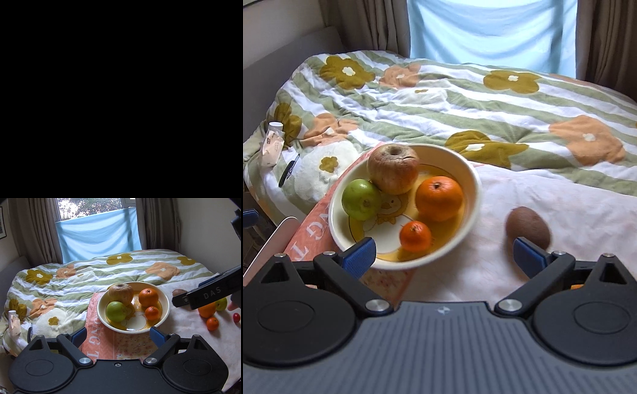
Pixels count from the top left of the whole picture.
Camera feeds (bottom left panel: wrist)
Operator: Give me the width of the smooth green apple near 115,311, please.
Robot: The span of the smooth green apple near 115,311 from edge to edge is 53 mm.
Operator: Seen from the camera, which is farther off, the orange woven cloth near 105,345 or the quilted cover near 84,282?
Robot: Looking at the orange woven cloth near 105,345 and the quilted cover near 84,282, the one further back is the quilted cover.
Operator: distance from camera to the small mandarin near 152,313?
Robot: The small mandarin near 152,313 sits 263 mm from the camera.
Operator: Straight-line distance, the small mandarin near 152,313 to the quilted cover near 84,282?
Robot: In the real scene, the small mandarin near 152,313 and the quilted cover near 84,282 are separated by 730 mm, point to point.
